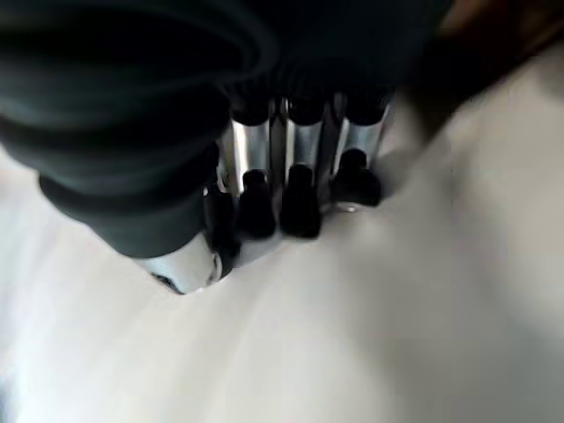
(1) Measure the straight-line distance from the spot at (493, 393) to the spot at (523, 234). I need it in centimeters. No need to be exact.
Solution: About 6 centimetres.
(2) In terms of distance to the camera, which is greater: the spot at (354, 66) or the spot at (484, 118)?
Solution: The spot at (484, 118).
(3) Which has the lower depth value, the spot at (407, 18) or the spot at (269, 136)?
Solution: The spot at (407, 18).
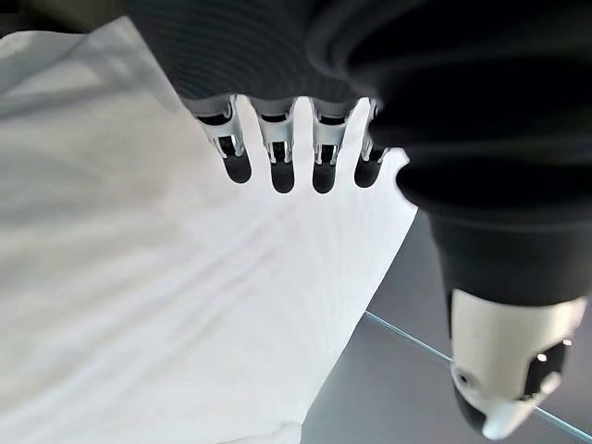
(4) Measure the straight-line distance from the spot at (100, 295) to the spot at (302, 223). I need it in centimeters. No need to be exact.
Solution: About 22 centimetres.
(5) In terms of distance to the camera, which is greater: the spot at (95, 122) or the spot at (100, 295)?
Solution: The spot at (100, 295).
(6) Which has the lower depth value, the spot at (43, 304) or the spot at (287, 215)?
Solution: The spot at (43, 304).
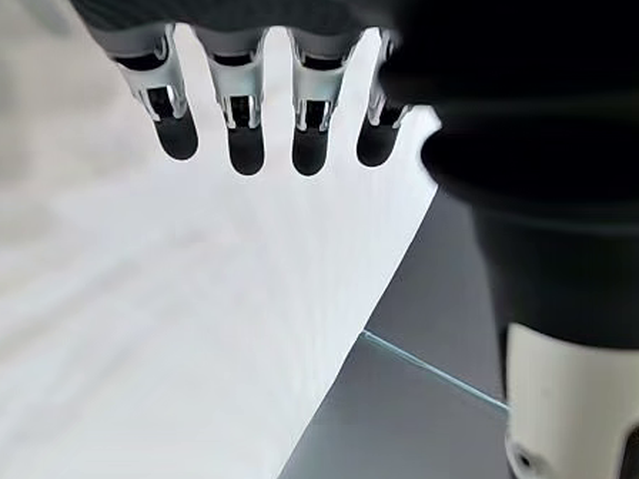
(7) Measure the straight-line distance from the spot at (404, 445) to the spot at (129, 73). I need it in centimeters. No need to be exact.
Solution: About 112 centimetres.
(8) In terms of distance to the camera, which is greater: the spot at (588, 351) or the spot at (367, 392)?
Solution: The spot at (367, 392).
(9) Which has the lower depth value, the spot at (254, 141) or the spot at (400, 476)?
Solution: The spot at (254, 141).
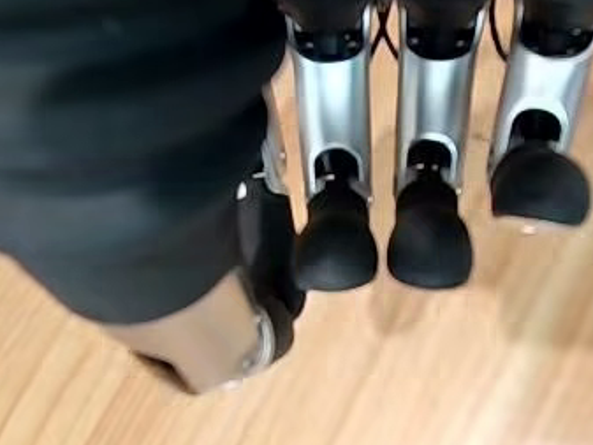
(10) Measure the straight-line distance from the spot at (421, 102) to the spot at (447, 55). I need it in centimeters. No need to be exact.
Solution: About 1 centimetre.
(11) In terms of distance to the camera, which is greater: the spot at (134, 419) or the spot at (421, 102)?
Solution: The spot at (134, 419).
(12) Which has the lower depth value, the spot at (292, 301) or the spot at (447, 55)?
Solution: The spot at (447, 55).
